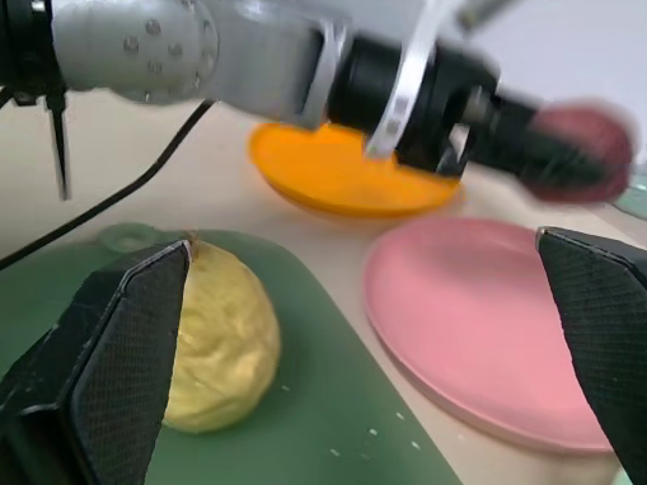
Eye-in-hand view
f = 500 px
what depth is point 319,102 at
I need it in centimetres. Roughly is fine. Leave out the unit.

23

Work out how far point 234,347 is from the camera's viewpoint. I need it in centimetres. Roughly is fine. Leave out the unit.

20

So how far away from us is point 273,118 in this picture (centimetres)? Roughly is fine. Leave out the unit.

24

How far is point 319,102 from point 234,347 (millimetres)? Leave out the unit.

117

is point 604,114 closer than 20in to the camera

Yes.

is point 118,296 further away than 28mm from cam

Yes.

